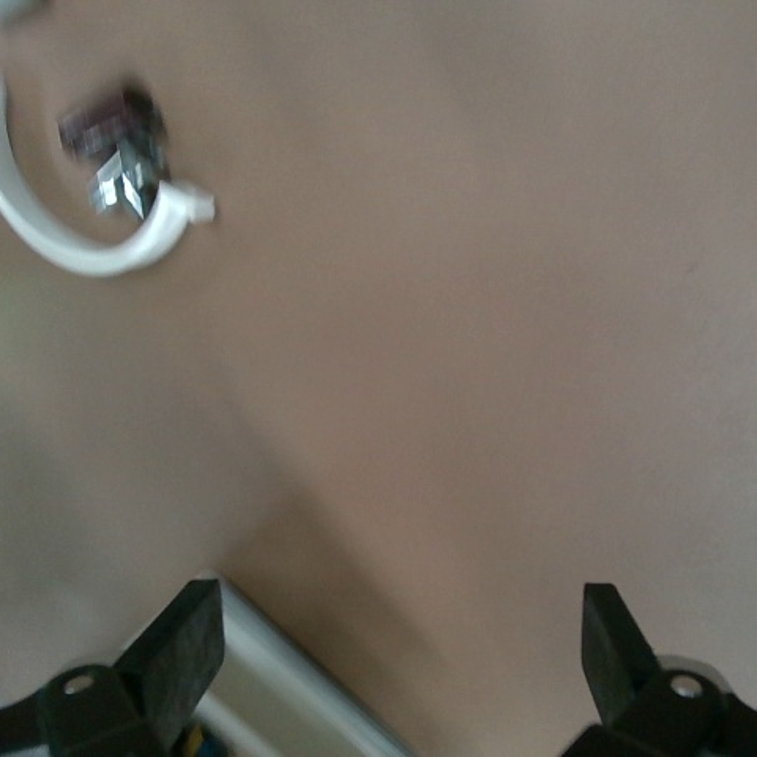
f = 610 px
Q1. Tell me the horizontal and vertical moves to align the end effector with the white curved clip.
[a] 0.16m to the right and 0.16m up [b] 0.16m to the left and 0.16m down [c] 0.16m to the right and 0.16m down [d] 0.16m to the left and 0.16m up
A1. [d]

Q2. Along the viewing direction, how far away is the white curved clip?
[a] 0.39m [b] 0.24m
A2. [a]

